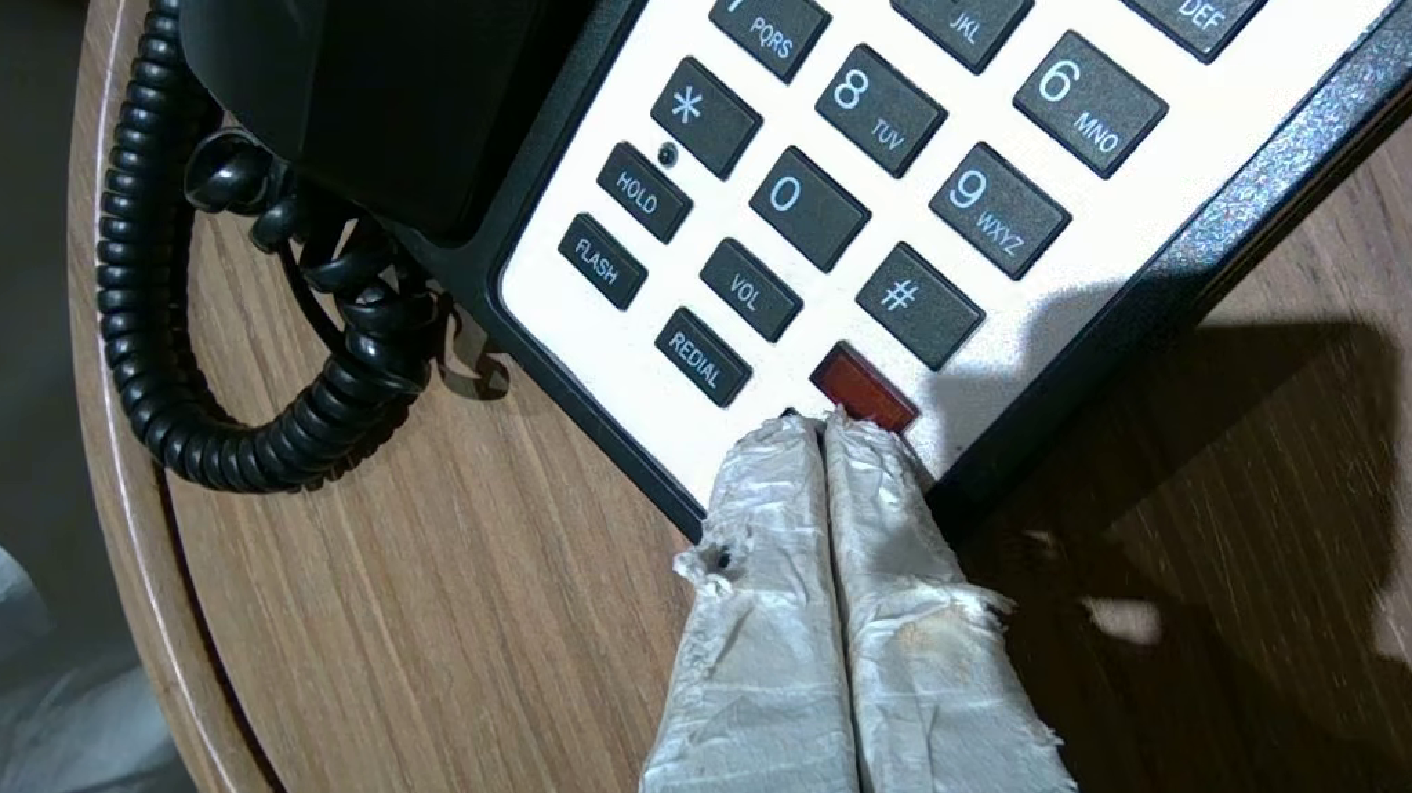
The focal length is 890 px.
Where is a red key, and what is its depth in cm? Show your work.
Pixel: (864, 386)
Opposite edges: (824, 359), (904, 429)
Span in the image = sqrt((904 - 824)^2 + (429 - 359)^2) = 106 px
True span: about 1.5 cm
Depth = focal length * true span / span in the image = 890 * 1.5 / 106 = 12.6 cm
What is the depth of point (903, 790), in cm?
7.9
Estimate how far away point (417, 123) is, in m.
0.136
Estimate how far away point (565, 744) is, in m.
0.206
